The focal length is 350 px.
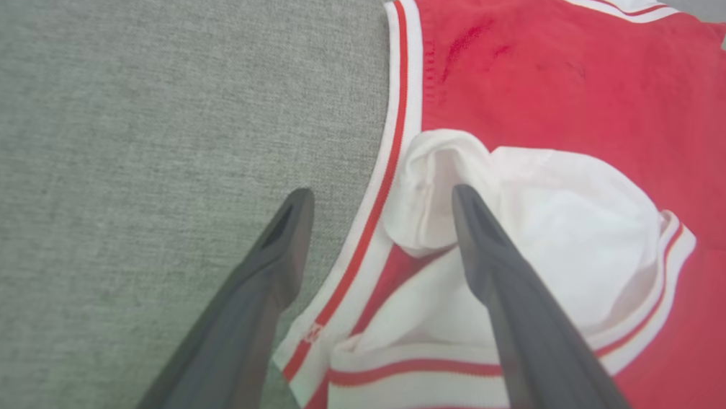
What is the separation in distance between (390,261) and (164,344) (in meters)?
0.070

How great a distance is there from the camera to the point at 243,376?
0.067m

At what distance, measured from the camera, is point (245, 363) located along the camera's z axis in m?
0.068

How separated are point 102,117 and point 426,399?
0.138 meters

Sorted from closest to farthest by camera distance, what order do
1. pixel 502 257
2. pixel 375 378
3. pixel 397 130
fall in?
pixel 502 257, pixel 375 378, pixel 397 130

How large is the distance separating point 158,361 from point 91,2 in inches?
5.25

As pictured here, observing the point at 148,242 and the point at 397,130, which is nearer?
the point at 148,242

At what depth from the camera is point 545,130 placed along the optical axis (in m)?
0.153

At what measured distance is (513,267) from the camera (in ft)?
0.240

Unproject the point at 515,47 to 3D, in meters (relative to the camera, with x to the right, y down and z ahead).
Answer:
(0.076, -0.079, 0.164)

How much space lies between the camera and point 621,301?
0.114 meters

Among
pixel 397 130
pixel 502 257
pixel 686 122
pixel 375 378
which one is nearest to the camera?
pixel 502 257

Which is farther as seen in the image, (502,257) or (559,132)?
(559,132)

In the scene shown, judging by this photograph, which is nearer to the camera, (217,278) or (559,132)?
(217,278)

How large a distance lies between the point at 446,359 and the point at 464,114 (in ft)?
0.321

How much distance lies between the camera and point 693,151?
0.550ft

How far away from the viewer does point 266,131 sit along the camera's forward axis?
132 millimetres

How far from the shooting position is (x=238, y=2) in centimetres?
14.9

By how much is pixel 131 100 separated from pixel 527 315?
0.139 metres

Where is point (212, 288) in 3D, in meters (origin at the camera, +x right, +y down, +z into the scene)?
(-0.045, 0.025, 0.115)

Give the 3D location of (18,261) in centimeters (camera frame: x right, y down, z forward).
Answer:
(-9.8, 1.6, 10.8)

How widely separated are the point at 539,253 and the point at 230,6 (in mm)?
155

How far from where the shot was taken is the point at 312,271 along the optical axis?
0.398 feet
